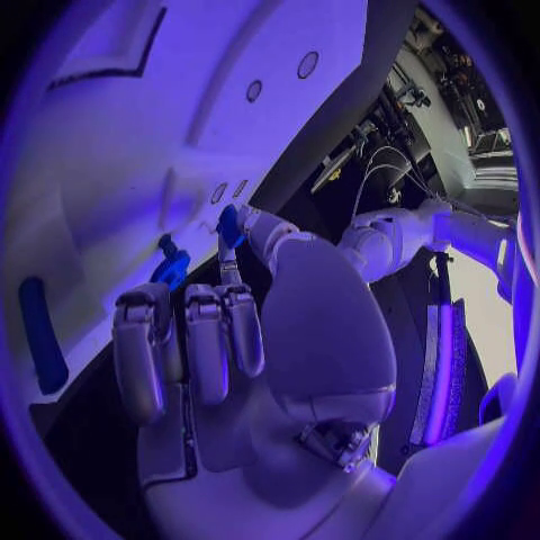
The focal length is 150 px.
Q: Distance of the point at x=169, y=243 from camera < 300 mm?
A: yes
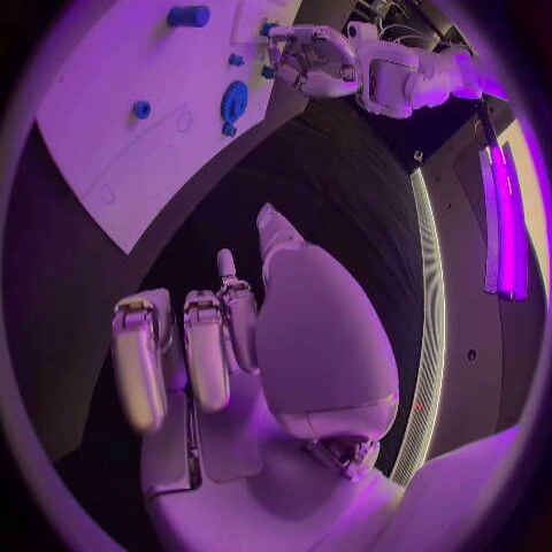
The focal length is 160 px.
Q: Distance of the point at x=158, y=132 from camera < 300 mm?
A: yes
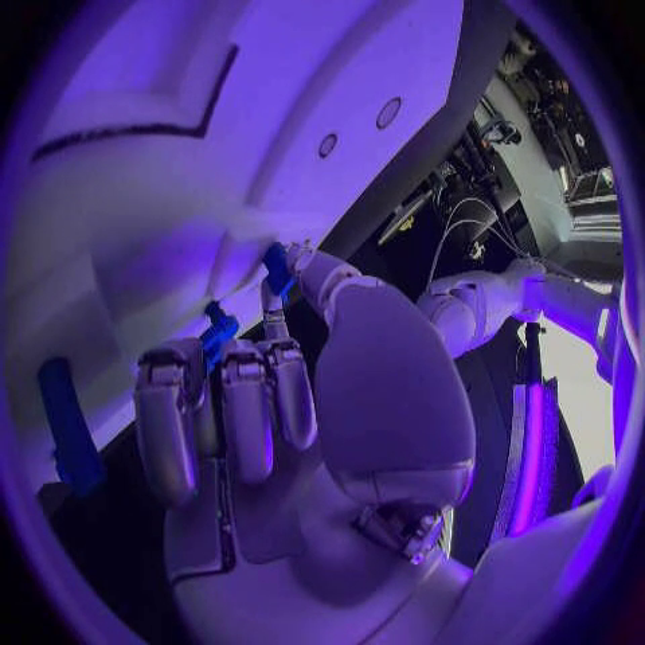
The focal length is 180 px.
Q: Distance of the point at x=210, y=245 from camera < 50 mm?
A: no
